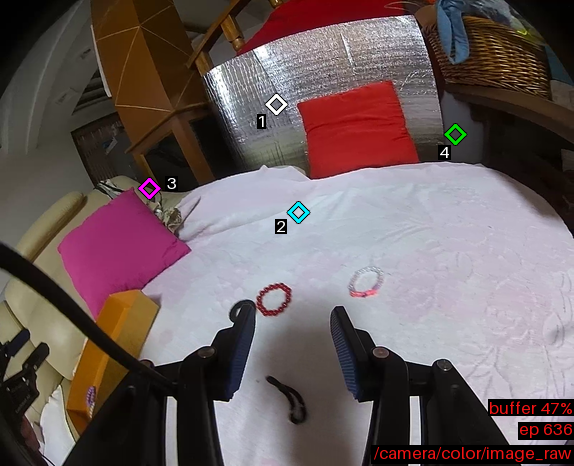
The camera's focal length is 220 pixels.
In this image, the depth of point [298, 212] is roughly 0.534 m.
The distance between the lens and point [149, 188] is 1.003 m.
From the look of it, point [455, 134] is 0.659 m from the camera.
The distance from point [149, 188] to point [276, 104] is 0.799 m.
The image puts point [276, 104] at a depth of 0.815 m.
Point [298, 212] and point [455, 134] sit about 0.829 m from each other.
